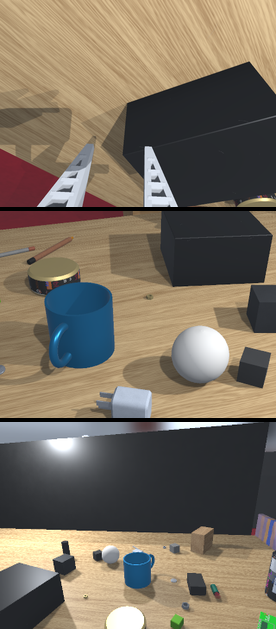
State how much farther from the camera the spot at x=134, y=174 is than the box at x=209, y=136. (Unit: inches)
8.6 inches.

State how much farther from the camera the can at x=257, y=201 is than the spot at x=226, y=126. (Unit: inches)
8.6 inches.

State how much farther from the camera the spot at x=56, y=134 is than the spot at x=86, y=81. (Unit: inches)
2.8 inches.

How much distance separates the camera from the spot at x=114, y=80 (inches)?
10.0 inches.

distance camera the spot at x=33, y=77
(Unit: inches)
10.1 inches.

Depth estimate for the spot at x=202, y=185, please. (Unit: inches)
10.0 inches.

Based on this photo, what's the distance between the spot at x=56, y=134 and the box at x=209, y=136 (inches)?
9.7 inches.

